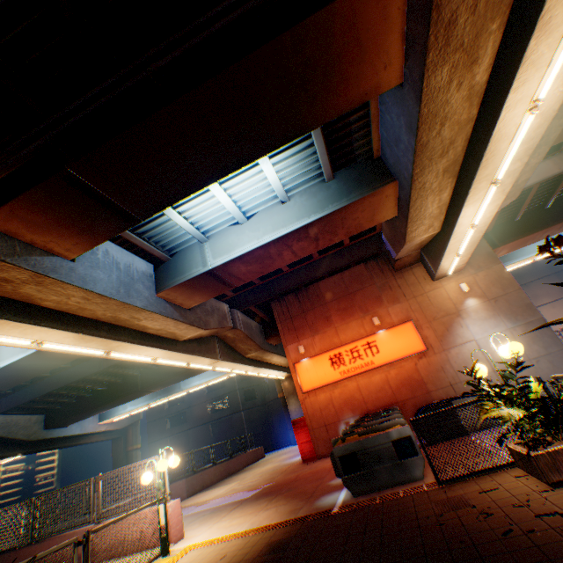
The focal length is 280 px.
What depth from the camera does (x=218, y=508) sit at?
10.1 meters

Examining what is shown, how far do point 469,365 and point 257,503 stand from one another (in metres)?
11.0

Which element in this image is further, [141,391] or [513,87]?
[141,391]

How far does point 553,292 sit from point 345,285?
110ft

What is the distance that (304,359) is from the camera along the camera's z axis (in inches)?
617

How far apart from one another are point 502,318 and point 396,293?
4839 mm

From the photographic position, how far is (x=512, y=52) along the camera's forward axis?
507cm

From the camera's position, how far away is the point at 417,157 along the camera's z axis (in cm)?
728

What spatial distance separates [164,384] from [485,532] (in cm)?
2434

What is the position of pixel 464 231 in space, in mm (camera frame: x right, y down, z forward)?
(6928, -1877, 10633)

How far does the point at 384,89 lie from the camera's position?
6.31 metres

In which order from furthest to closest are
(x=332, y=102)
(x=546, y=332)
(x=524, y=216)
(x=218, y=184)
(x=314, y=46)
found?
(x=524, y=216)
(x=546, y=332)
(x=218, y=184)
(x=332, y=102)
(x=314, y=46)

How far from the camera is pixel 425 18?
4625 millimetres

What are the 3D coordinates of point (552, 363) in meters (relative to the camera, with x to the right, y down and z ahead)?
(11.77, 3.58, 12.25)

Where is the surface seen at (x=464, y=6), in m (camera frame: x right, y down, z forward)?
(2.95, -4.44, 4.55)

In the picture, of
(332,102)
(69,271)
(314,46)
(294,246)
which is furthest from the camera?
(294,246)

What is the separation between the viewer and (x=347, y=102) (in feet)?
20.7

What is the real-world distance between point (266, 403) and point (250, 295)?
29.3 meters

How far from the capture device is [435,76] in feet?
18.0

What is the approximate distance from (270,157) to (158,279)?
6.41m

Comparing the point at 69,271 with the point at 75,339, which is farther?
the point at 75,339

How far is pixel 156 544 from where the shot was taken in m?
6.99

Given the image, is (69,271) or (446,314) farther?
(446,314)
